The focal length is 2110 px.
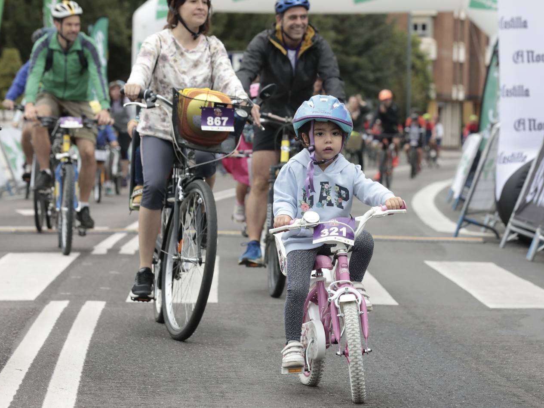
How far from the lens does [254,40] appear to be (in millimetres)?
15750

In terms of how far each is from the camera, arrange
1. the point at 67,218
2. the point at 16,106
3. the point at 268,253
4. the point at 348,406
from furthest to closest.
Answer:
the point at 16,106, the point at 67,218, the point at 268,253, the point at 348,406

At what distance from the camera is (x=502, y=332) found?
1246 cm

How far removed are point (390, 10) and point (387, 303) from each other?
2383 centimetres

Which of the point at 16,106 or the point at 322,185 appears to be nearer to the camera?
the point at 322,185

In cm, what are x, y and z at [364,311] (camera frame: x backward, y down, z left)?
(-881, 45, -39)

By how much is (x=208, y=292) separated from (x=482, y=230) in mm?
14722

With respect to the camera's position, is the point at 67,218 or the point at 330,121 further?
the point at 67,218

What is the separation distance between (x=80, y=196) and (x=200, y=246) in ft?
28.6

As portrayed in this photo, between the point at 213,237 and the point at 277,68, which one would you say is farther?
the point at 277,68

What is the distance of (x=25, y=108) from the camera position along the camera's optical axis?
64.1 feet

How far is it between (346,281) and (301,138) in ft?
3.87

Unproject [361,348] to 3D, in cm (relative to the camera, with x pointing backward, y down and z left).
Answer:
(-859, 59, -36)

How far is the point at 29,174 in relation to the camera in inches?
969

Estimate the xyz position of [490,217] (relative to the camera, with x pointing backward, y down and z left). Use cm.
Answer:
(-2452, 16, -254)

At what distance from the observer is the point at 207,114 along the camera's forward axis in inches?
451

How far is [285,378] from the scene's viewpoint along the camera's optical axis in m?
9.92

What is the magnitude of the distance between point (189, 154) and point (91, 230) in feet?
36.8

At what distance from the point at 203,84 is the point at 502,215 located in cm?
1074

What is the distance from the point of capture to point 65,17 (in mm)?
19359

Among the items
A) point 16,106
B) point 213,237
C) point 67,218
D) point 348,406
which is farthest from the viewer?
point 16,106

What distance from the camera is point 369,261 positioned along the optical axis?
9.44 metres

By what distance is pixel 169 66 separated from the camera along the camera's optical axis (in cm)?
1250
